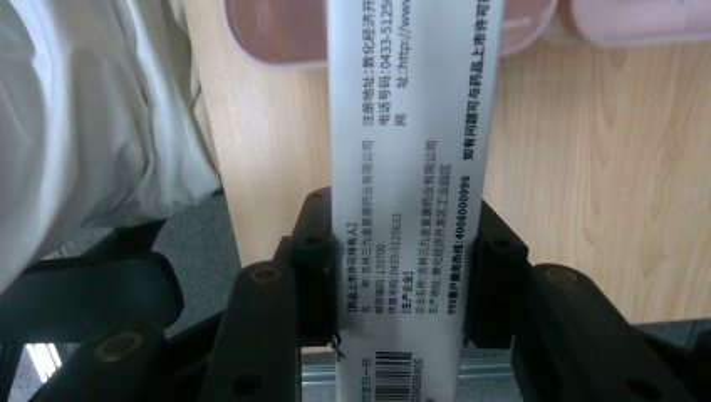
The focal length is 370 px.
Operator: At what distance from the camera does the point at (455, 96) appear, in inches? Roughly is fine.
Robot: 3 inches
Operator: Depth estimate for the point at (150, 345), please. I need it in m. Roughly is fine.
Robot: 0.06 meters
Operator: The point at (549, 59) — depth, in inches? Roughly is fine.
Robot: 12 inches
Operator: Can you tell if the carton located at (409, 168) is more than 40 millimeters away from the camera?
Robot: yes
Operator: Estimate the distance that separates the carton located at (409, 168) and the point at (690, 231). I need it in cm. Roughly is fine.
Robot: 44 centimeters
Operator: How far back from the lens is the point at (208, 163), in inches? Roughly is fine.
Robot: 15 inches
